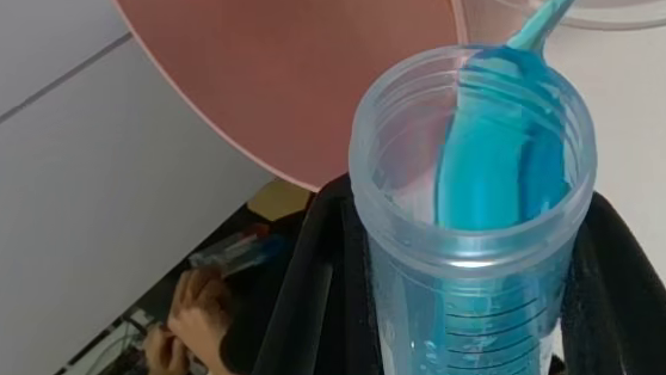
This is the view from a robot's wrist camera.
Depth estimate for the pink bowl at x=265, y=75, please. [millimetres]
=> about 286 millimetres
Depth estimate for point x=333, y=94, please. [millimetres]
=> about 279 millimetres
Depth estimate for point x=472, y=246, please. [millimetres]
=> about 101 millimetres
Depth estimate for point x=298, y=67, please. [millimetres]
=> about 286 millimetres
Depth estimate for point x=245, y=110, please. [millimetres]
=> about 283 millimetres
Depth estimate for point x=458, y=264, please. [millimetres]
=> about 101 millimetres
